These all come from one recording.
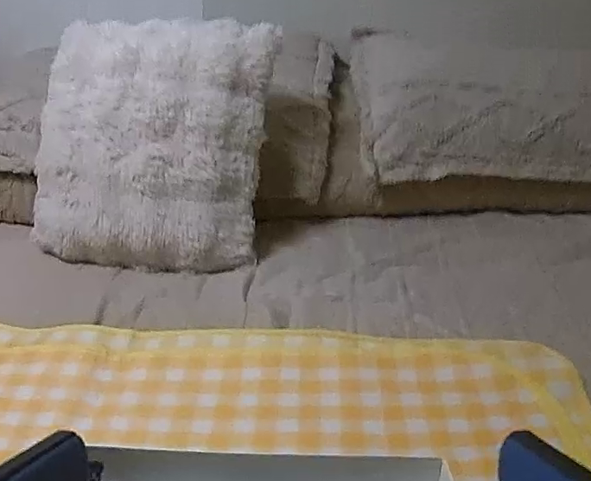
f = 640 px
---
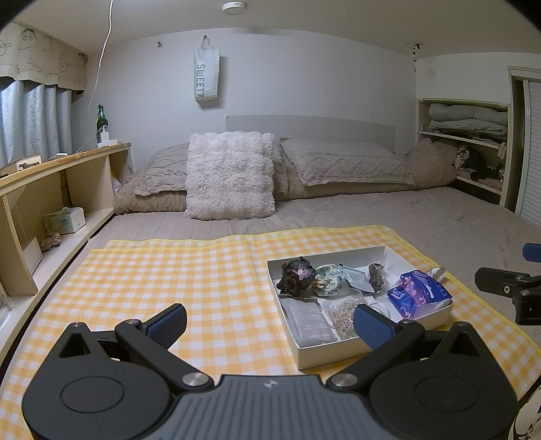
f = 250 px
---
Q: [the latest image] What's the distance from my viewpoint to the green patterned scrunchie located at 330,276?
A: about 0.519 meters
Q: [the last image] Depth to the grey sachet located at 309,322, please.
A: about 0.412 meters
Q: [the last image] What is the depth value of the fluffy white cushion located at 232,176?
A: about 0.932 meters
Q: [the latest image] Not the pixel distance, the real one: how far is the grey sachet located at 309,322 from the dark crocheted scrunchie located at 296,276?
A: about 0.104 meters
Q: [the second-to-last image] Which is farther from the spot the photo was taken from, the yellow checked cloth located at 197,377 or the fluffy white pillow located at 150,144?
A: the fluffy white pillow
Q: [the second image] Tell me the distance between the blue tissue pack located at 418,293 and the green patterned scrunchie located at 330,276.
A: about 0.188 meters
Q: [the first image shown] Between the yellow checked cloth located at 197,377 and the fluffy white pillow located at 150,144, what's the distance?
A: about 0.372 meters
